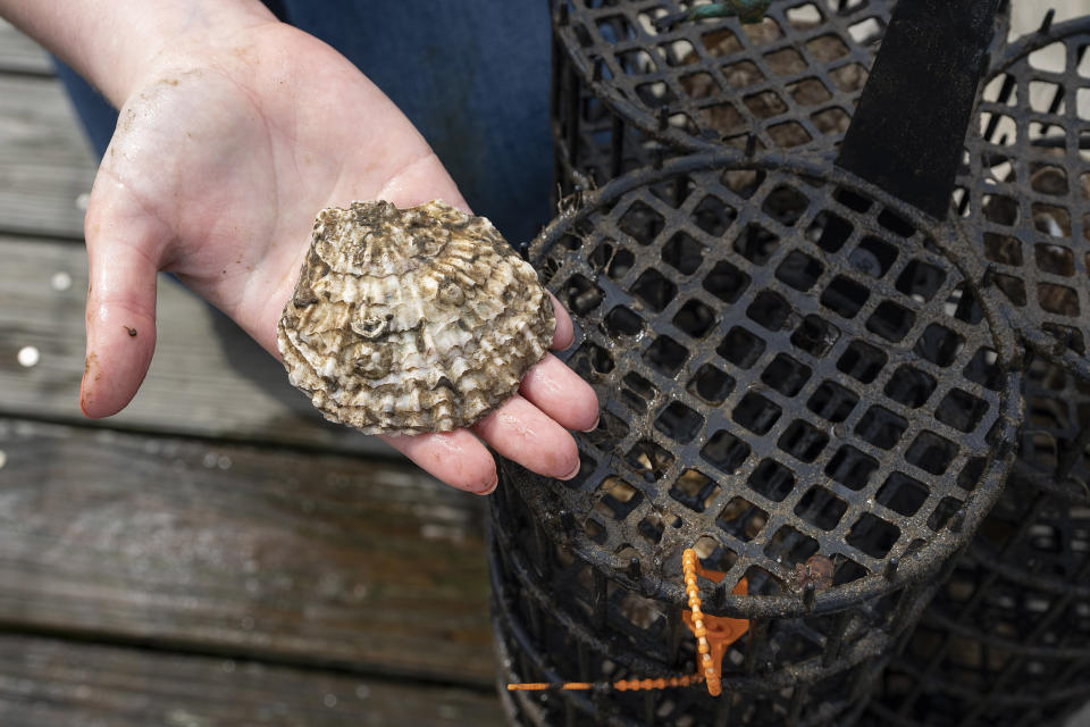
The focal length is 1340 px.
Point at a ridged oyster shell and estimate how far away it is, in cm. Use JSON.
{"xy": [411, 319], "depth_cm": 39.1}
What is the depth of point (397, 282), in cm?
39.1
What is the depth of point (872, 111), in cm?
38.3
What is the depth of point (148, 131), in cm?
40.1
